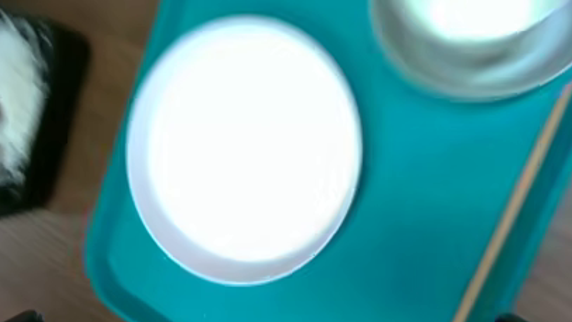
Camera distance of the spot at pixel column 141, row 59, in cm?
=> 38.1
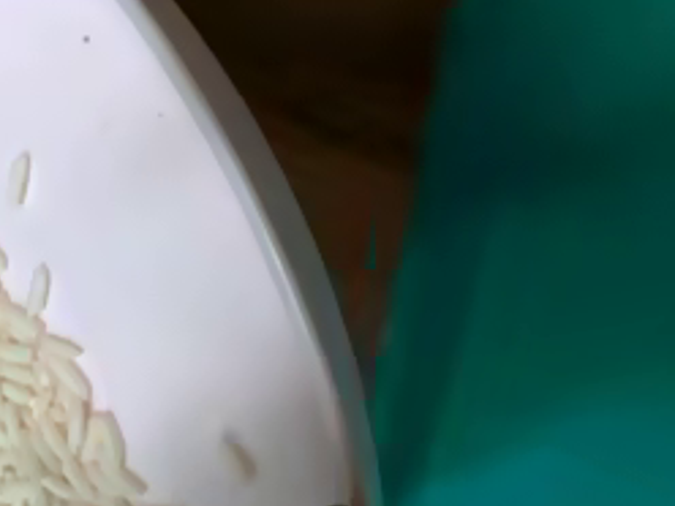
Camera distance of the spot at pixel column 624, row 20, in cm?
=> 19.5
